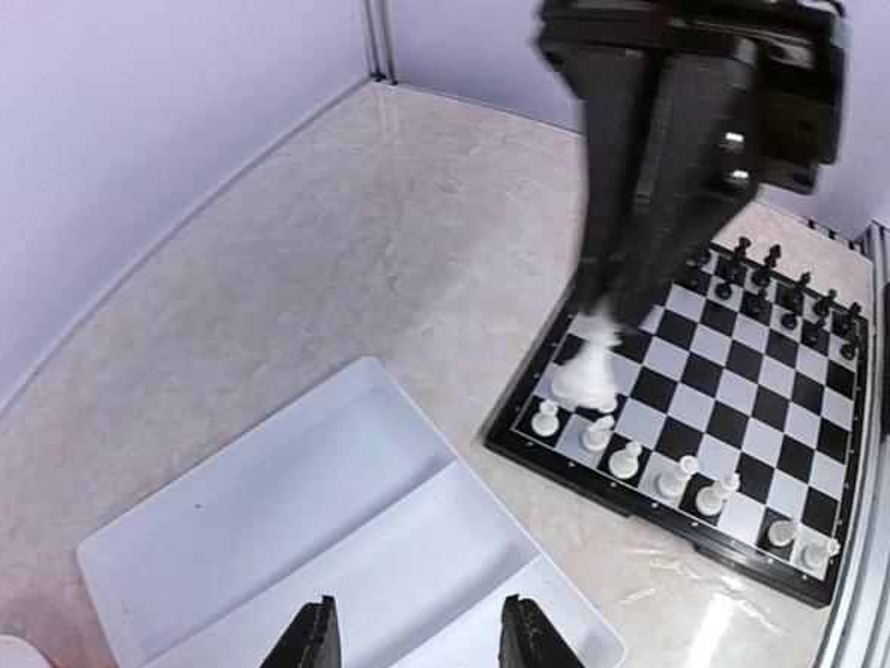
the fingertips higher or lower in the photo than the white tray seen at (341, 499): lower
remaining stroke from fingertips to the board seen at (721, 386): 0.249 m
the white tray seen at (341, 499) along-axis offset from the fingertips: 0.217 m
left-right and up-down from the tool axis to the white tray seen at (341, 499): 0.049 m to the left, then 0.156 m down
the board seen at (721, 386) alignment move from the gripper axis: 0.236 m to the right, then 0.088 m down
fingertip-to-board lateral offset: 0.236 m to the right
